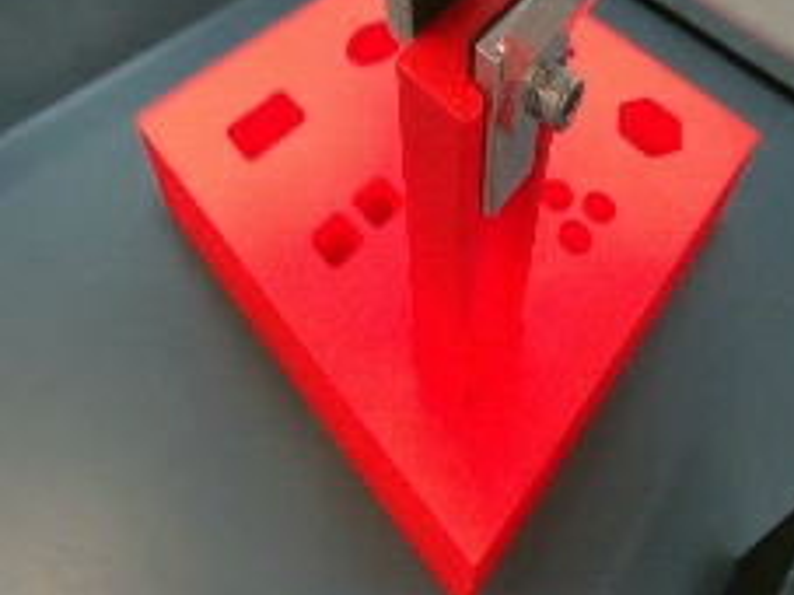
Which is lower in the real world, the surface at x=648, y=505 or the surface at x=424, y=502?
the surface at x=648, y=505
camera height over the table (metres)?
0.230 m
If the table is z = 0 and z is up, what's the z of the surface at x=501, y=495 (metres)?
0.049 m
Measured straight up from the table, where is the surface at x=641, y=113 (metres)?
0.043 m
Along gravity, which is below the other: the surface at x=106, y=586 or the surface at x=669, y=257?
the surface at x=106, y=586
